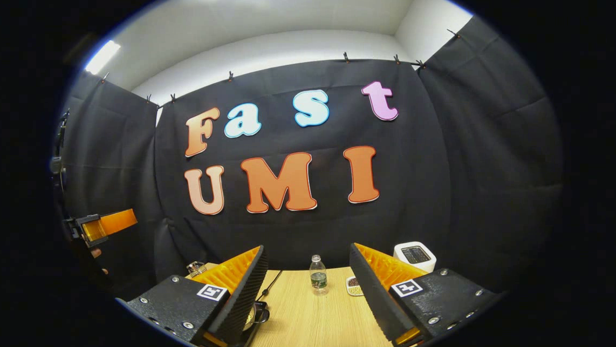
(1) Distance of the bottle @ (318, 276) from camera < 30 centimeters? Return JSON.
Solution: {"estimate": false}
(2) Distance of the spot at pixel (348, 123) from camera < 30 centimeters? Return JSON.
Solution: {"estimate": false}
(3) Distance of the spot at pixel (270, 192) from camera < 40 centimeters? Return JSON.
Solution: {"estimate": false}
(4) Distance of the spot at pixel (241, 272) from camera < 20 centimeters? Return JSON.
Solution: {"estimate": true}
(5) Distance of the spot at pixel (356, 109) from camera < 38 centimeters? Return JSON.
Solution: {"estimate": false}
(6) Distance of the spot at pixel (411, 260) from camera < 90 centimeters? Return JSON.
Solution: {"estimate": true}
